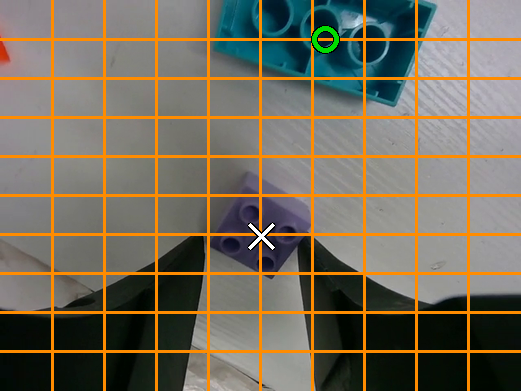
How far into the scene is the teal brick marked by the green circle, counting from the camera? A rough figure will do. 10 cm
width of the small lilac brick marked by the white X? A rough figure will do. 3 cm
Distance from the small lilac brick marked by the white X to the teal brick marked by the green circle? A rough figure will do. 7 cm
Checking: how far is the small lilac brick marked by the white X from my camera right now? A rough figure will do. 13 cm
